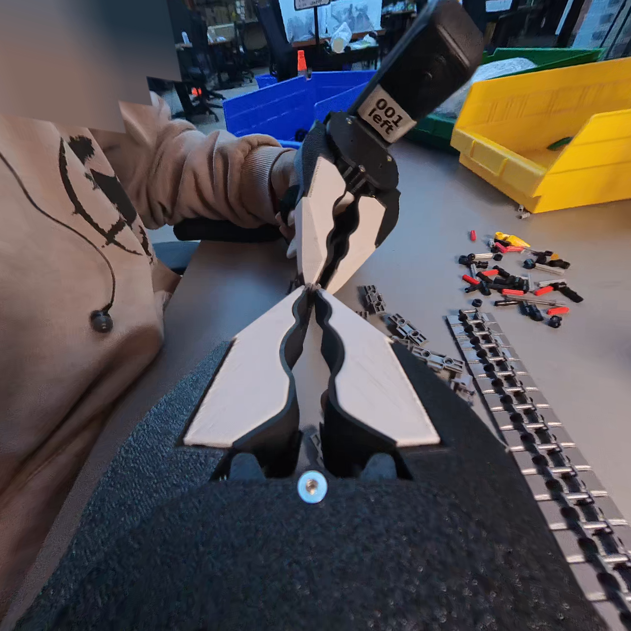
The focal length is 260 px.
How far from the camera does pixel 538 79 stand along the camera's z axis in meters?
0.38

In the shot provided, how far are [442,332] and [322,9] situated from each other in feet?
9.89

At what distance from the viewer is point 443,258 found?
0.29 meters

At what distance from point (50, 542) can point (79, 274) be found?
168mm

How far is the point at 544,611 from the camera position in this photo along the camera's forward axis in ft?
0.12

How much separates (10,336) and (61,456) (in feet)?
0.28

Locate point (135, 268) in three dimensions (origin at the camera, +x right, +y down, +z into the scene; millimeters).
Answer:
(-164, -43, 242)

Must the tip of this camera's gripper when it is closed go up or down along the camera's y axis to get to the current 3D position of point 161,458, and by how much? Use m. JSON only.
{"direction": "down", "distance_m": 0.047}

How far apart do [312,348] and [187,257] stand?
343mm

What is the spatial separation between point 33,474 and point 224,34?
6524mm

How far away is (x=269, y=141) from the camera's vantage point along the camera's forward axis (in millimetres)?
299

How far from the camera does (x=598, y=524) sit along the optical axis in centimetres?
13.0

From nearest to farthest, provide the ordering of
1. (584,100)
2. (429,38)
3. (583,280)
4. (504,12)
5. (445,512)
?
(445,512) → (429,38) → (583,280) → (584,100) → (504,12)

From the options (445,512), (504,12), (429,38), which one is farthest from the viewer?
(504,12)

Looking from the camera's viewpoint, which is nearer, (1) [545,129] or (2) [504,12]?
(1) [545,129]

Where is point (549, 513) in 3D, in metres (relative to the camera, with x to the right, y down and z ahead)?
(0.122, 0.103, 0.138)

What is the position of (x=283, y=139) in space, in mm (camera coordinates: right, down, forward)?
(-73, -404, 607)

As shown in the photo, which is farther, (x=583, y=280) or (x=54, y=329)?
(x=583, y=280)

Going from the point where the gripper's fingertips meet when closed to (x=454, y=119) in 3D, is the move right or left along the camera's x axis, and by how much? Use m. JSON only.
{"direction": "right", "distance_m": 0.232}

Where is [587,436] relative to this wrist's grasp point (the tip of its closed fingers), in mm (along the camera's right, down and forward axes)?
(166, 88, 9)

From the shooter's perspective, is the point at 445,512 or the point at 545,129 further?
the point at 545,129

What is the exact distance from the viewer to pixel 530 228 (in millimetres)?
308

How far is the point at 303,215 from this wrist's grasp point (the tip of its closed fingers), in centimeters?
5.0

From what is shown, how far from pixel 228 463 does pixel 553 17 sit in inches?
219.13

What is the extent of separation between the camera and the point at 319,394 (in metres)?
0.20

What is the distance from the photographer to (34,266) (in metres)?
0.17

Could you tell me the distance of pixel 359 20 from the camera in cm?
205.6
